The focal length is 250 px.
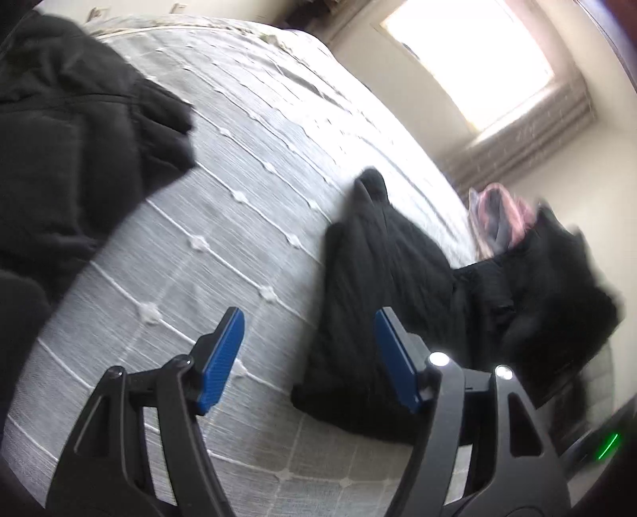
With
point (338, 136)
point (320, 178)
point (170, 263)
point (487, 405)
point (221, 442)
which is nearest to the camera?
point (487, 405)

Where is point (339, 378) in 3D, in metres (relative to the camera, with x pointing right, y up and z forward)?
(0.021, -0.088, 0.156)

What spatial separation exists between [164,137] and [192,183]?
81 mm

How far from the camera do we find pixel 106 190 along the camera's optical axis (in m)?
0.10

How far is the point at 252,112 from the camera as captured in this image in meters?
0.31

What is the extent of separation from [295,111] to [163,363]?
0.43m

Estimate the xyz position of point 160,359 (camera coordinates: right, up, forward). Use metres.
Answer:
(-0.097, -0.069, 0.127)

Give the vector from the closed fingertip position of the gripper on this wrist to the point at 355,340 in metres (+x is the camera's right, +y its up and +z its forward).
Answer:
(0.035, -0.032, 0.047)

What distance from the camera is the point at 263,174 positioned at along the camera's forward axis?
26.4 centimetres

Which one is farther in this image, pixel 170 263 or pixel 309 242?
pixel 309 242

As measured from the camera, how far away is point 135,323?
127 millimetres

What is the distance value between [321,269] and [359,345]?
0.10 meters

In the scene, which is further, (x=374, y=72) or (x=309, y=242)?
(x=374, y=72)

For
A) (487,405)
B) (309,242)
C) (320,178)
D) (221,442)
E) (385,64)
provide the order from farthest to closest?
1. (385,64)
2. (320,178)
3. (309,242)
4. (221,442)
5. (487,405)

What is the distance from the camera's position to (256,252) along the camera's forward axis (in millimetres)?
212

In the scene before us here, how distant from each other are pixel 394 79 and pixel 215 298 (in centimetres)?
227.7

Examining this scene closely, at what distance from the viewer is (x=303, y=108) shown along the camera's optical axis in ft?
1.39

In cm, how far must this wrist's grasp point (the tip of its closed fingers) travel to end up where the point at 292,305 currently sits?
8.5

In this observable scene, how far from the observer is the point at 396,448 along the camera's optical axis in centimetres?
20.2

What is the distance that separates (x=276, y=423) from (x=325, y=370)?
0.192 feet

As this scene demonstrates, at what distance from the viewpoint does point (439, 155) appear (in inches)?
78.84

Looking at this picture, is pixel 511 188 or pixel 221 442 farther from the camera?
pixel 511 188

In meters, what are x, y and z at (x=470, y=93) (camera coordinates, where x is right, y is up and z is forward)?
(1.504, 1.490, 1.555)

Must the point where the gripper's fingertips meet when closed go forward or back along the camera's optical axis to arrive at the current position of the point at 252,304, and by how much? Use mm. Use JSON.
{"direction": "forward", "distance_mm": 57}

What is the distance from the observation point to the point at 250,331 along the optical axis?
0.18 metres

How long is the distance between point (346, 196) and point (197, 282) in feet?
0.86

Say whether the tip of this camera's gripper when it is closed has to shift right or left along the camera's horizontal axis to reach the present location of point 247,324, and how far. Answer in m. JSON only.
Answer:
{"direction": "left", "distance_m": 0.047}
